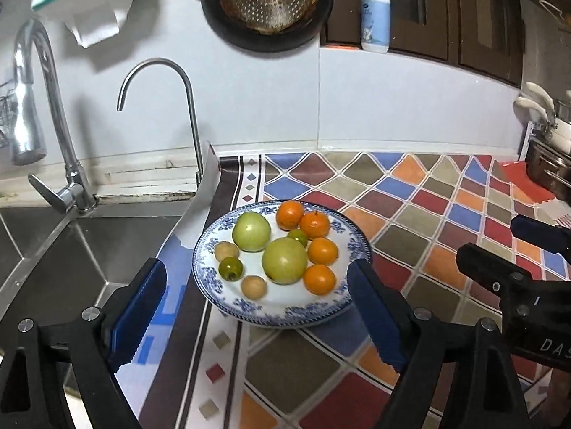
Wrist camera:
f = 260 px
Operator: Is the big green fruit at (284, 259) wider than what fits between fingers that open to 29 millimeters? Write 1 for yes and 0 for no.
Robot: 1
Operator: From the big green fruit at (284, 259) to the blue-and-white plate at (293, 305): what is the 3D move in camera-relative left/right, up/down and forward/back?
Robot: 9 millimeters to the right; 46 millimeters down; 15 millimeters back
